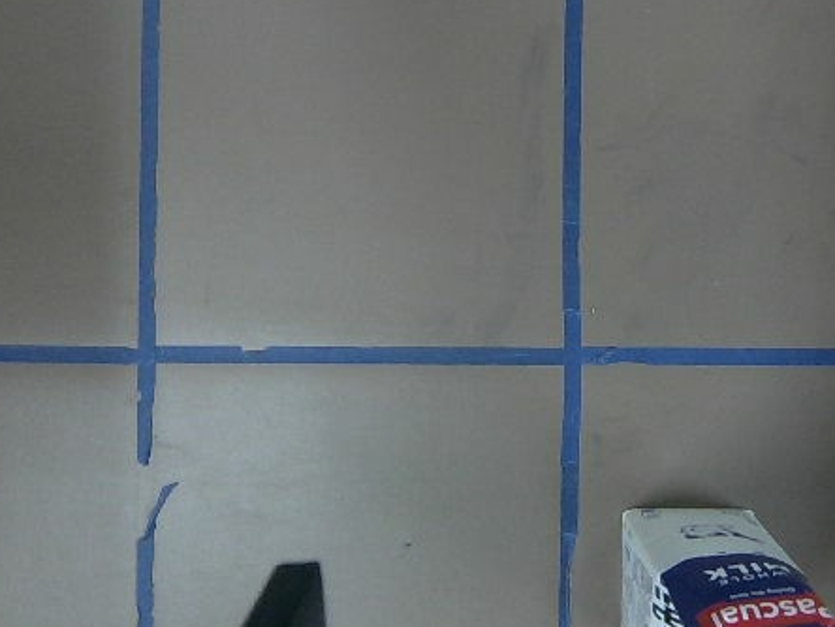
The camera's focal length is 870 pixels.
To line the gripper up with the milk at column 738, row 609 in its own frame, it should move 74mm to the right and 96mm down.
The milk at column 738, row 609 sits 214mm from the gripper's fingertips.
